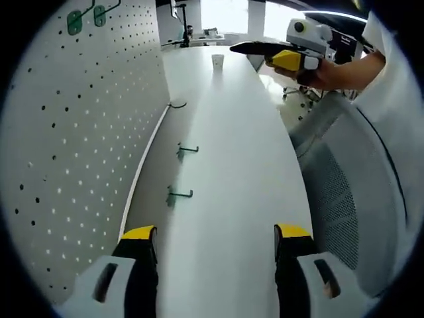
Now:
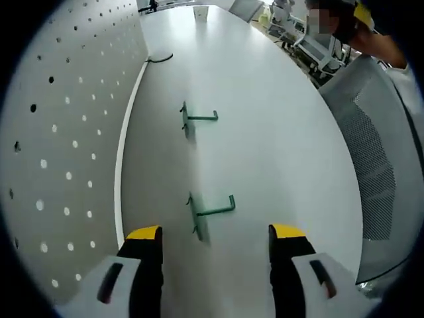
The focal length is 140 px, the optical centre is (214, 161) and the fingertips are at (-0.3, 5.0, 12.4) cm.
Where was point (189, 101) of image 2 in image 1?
[186, 139]
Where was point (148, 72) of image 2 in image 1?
[168, 114]
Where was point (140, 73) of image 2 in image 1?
[162, 114]
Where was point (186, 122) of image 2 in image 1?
[179, 150]
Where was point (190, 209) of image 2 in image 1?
[168, 190]
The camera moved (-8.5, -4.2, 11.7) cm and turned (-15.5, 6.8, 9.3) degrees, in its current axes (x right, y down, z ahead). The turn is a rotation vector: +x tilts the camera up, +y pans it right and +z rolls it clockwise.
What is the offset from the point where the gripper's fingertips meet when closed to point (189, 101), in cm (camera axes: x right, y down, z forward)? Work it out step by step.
Same point in image 1: (186, 139)
Lens distortion: small
With the camera's turn undone = (186, 139) rotated by (15.5, -6.8, -9.3) degrees = (158, 103)
Disparity in x = 158 - 189 = -31 px
Pixels from centre = 158 - 214 = -56 px
Depth = (focal length × move right - pixels from centre × move ahead) / disparity = (140 × (-8.5) - (-56) × 11.7) / (-31) = (-1190 - (-655.2)) / (-31) = -534.8 / (-31) = 17.3 cm
Right of the camera ≈ -3.3 cm
Down from the camera ≈ -8.1 cm
From the fingertips = (right, down, depth) - fingertips = (-3.3, -8.1, 17.3) - (-0.3, 5.0, 12.4) = (-3.0, -13.1, 4.9) cm
Between the fingers? no
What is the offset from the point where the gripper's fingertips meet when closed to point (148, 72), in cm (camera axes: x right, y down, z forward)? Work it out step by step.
Same point in image 1: (168, 114)
Lens distortion: too large to triangulate
Depth by eye ≈ 20.5 cm
Right of the camera ≈ -12.4 cm
Down from the camera ≈ -16.9 cm
From the fingertips = (right, down, depth) - fingertips = (-12.4, -16.9, 20.5) - (-0.3, 5.0, 12.4) = (-12.1, -21.9, 8.1) cm
Between the fingers? no
